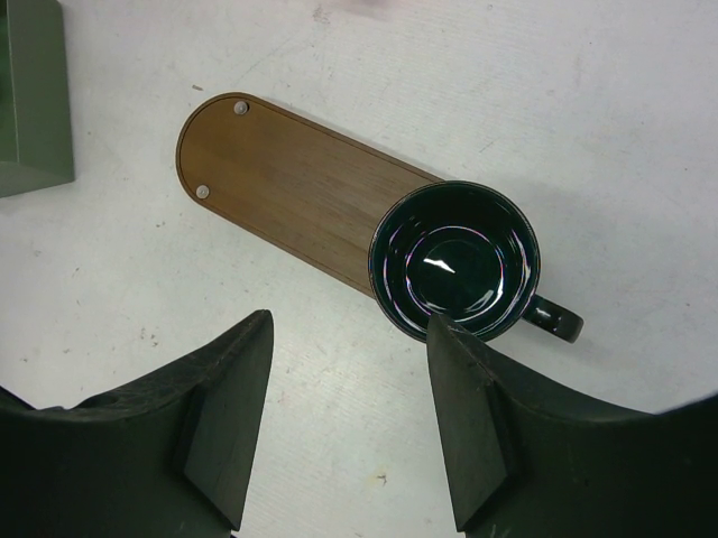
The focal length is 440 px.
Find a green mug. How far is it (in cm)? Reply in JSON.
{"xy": [454, 254], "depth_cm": 30.7}
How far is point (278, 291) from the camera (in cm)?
37.3
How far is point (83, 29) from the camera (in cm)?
43.9
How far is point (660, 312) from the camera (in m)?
0.304
